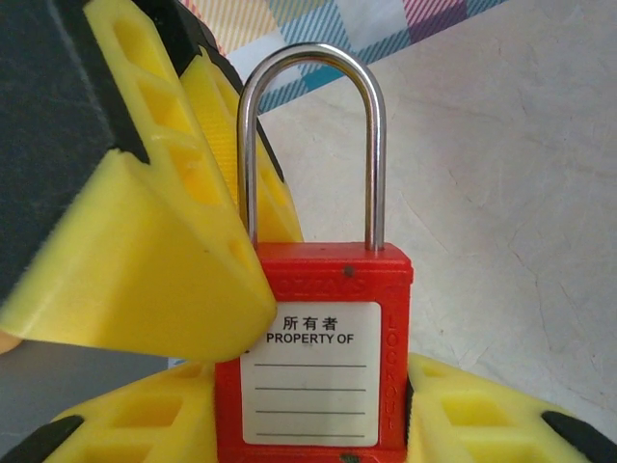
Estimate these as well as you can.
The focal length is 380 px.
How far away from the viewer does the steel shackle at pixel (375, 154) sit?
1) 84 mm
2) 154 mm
1
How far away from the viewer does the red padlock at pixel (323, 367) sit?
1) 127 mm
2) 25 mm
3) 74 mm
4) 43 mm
3
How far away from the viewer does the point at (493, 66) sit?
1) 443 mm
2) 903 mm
1
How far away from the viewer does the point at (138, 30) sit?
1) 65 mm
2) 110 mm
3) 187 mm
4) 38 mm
1
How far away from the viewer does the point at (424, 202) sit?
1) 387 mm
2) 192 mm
1
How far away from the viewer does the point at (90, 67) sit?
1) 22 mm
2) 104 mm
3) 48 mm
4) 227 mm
3
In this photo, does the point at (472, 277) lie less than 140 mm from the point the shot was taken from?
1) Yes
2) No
2
